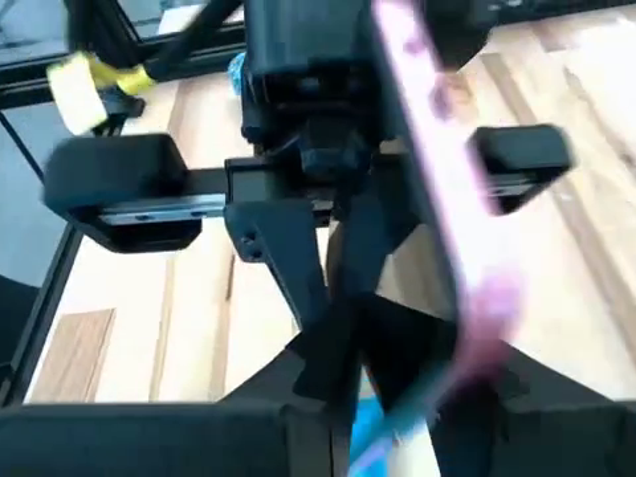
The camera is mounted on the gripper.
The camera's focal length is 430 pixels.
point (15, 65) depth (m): 0.544
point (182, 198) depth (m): 0.165
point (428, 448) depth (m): 0.229
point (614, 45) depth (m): 0.432
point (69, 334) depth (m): 0.321
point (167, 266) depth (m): 0.345
